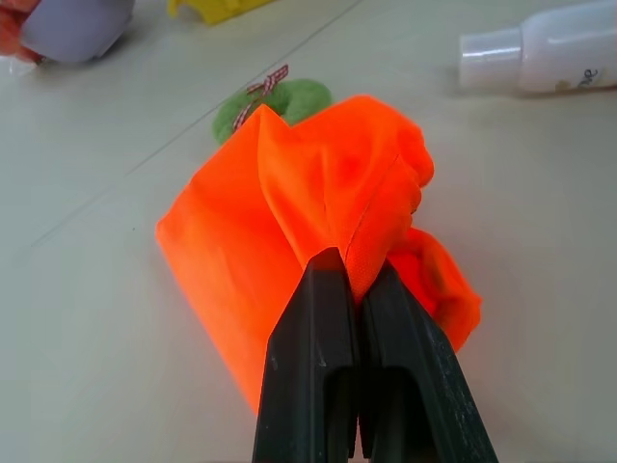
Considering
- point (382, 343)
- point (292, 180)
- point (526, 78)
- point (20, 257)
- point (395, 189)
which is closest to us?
point (382, 343)

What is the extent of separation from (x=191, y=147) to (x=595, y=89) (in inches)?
9.49

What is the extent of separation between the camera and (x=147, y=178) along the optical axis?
26.1 centimetres

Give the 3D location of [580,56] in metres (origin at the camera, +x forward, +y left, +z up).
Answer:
(0.177, -0.128, 0.083)

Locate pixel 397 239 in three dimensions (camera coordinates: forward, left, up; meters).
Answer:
(0.084, -0.019, -0.002)

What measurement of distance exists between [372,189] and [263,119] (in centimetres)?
7.7

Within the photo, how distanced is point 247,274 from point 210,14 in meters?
0.32

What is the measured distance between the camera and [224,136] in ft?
0.80

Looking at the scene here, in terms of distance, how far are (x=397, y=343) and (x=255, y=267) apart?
0.09m

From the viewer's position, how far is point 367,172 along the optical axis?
9.6 centimetres

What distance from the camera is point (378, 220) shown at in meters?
0.08

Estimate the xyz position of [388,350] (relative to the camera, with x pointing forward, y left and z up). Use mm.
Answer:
(63, -13, -20)

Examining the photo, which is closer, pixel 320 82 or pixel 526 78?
pixel 526 78

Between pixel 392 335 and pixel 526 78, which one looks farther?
pixel 526 78

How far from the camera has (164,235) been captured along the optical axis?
0.19 meters

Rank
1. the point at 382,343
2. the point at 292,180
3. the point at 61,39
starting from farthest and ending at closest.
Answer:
1. the point at 61,39
2. the point at 292,180
3. the point at 382,343

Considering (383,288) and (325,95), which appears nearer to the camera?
(383,288)

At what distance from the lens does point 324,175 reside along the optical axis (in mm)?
113

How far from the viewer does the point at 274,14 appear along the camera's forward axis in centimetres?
34.6

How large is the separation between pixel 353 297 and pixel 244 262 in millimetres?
80

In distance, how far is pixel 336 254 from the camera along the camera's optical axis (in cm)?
8.0

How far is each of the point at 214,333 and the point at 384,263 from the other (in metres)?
0.10

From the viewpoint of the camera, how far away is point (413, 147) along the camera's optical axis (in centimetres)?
11.0
